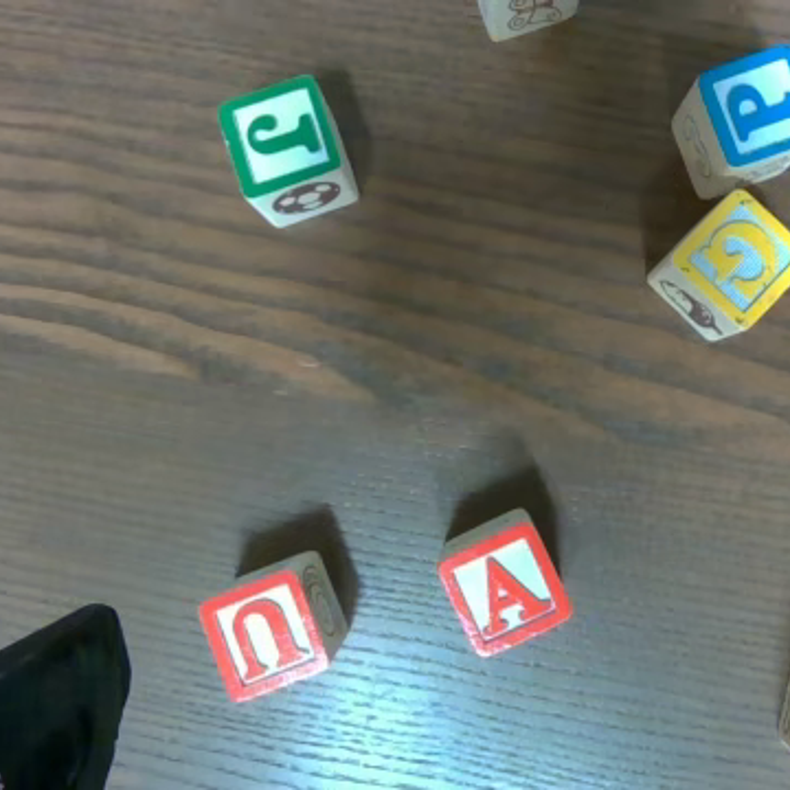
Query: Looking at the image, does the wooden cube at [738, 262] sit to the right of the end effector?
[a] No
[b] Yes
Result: [b] Yes
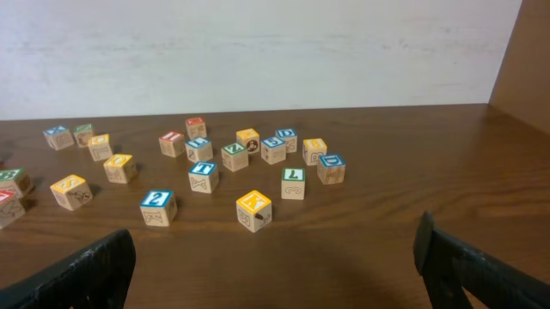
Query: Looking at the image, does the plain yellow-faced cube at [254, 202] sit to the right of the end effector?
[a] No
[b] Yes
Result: [a] No
